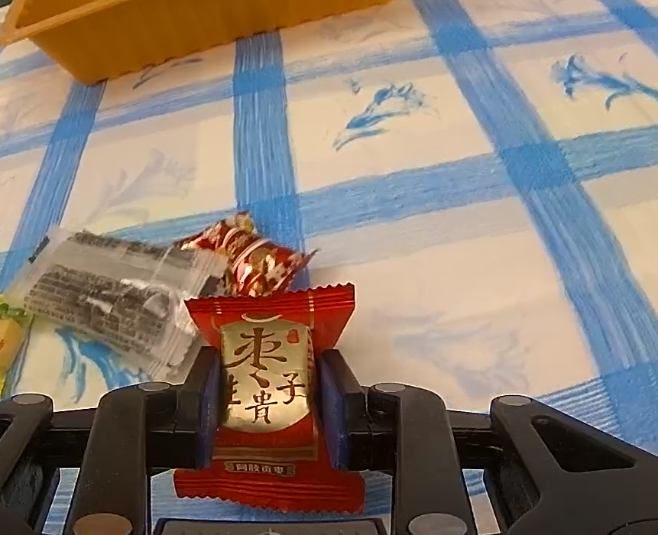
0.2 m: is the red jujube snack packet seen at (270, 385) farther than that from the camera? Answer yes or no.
No
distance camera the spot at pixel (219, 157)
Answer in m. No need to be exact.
I'd estimate 0.27 m.
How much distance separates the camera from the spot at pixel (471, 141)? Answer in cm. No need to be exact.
Looks like 25 cm.
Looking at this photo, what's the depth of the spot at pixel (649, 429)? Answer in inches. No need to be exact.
I'd estimate 6 in.
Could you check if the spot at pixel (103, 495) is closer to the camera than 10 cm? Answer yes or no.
Yes
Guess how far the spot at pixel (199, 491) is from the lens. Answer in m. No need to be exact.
Close to 0.13 m.
